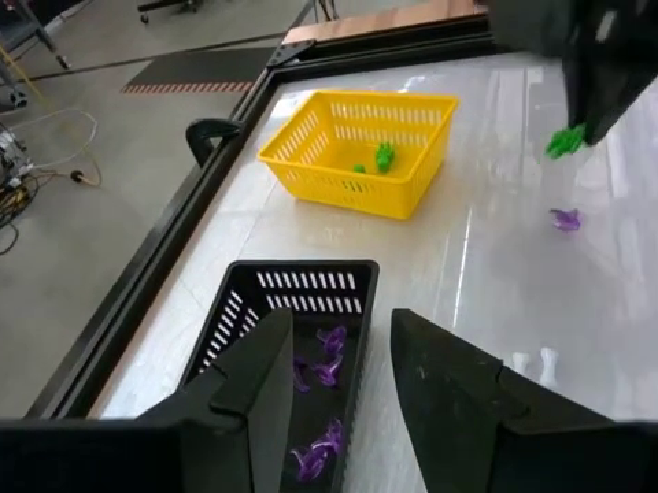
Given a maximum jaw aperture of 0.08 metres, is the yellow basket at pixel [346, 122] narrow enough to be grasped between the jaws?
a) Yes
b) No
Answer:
b
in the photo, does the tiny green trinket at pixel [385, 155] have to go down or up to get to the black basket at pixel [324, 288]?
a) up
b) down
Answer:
b
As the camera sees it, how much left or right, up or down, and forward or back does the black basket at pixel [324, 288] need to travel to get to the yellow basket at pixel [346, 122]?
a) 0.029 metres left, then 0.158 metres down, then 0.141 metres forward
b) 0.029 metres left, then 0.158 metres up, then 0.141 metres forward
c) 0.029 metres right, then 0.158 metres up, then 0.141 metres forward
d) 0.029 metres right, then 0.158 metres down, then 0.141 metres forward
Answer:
c
